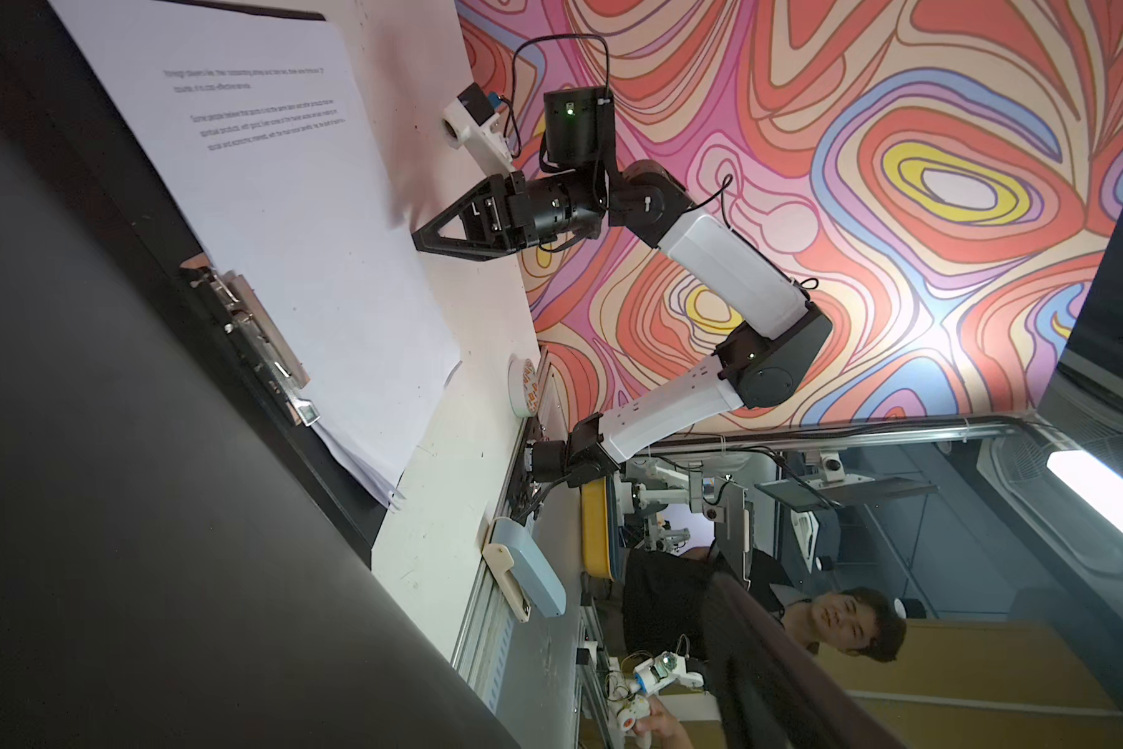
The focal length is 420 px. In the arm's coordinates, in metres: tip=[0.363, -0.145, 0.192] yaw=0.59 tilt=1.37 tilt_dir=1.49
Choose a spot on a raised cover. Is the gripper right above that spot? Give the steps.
Raised cover: pixel (88, 454)
Spot straight below the gripper: (522, 611)
Offset right in the picture: about 0.000 m
Offset up in the picture: about 0.045 m
Picture right, in the arm's axes = (cos(yaw), sin(yaw)) = (cos(0.59), sin(0.59)) = (0.831, 0.556)
Picture up, in the arm's axes = (-sin(yaw), cos(yaw)) = (-0.556, 0.831)
Move = offset right * picture right + offset up * picture up = 0.000 * (0.831, 0.556) + 0.045 * (-0.556, 0.831) = (-0.025, 0.037) m
Target = tip + move = (0.363, -0.145) + (-0.025, 0.037) = (0.338, -0.108) m
Length of the move = sqrt((-0.025)^2 + 0.037^2) = 0.045 m
Lined up (within 0.02 m)? 0.045 >= 0.02, so no
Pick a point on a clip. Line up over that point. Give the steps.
Clip: pixel (256, 344)
Spot straight below the gripper: (522, 611)
Offset right in the picture: about 0.051 m (measured in the arm's xy plane; from this camera angle, the point appears left of the landing spot)
Offset up in the picture: about 0.114 m
Picture right, in the arm's axes = (cos(yaw), sin(yaw)) = (cos(0.59), sin(0.59)) = (0.831, 0.556)
Picture up, in the arm's axes = (-sin(yaw), cos(yaw)) = (-0.556, 0.831)
Move = offset right * picture right + offset up * picture up = 0.051 * (0.831, 0.556) + 0.114 * (-0.556, 0.831) = (-0.021, 0.123) m
Target = tip + move = (0.363, -0.145) + (-0.021, 0.123) = (0.342, -0.022) m
Length of the move = sqrt((-0.021)^2 + 0.123^2) = 0.125 m
Lined up already (within 0.02 m)? 0.125 >= 0.02, so no
